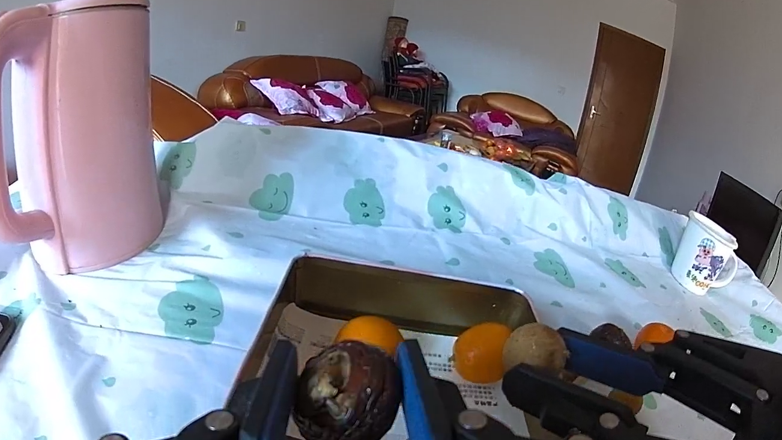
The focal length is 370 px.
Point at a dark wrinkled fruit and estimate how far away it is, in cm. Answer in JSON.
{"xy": [344, 400], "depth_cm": 9.7}
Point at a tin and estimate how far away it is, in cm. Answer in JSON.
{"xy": [405, 289], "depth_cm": 22.7}
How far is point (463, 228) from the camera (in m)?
0.389
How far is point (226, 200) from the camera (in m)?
0.360
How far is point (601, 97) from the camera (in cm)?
314.7
